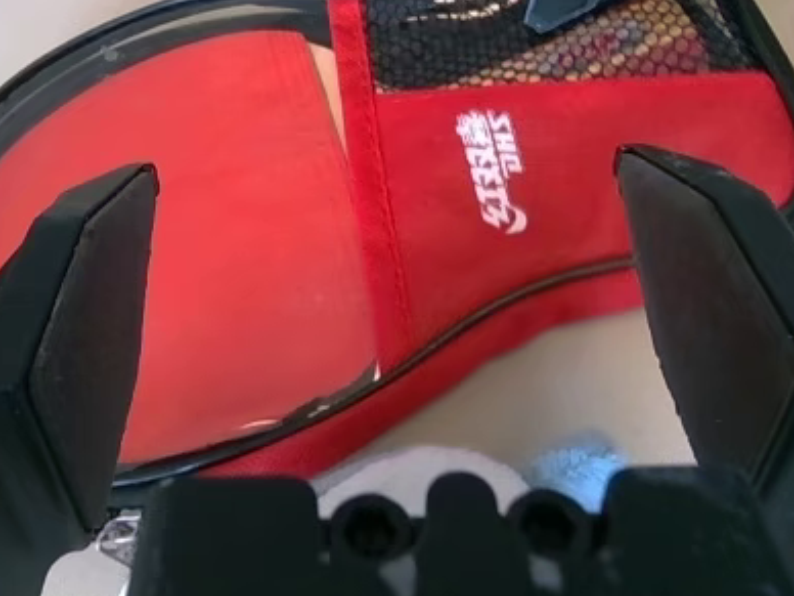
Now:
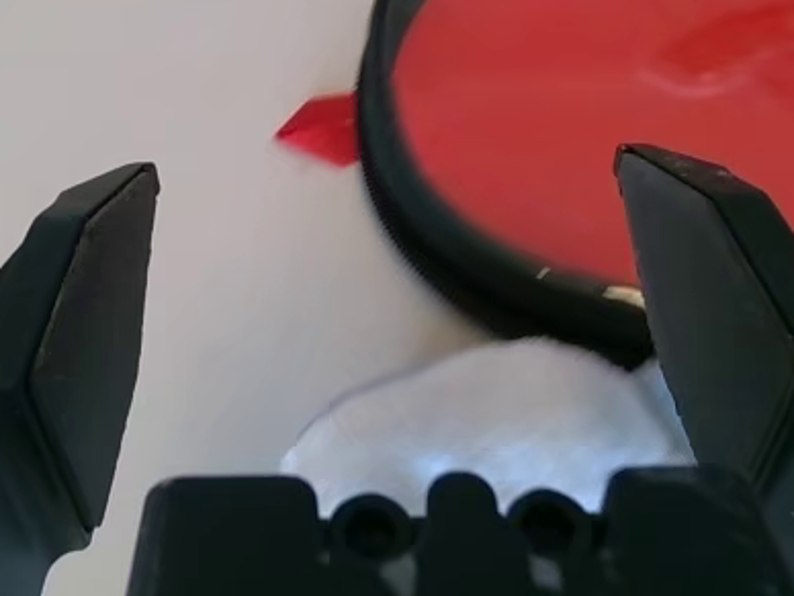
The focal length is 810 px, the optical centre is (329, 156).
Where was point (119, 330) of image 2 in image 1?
on the gripper
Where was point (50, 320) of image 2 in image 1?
on the gripper
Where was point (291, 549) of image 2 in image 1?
on the gripper
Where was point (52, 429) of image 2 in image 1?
on the gripper
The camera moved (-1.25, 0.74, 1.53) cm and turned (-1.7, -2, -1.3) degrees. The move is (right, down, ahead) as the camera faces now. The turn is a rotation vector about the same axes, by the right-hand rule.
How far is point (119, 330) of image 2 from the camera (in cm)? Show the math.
In image 1: it moves with the camera, so can't triangulate
Depth by eye ≈ 10.5 cm
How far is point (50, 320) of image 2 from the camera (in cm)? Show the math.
In image 1: it moves with the camera, so can't triangulate
Depth by eye ≈ 8.4 cm
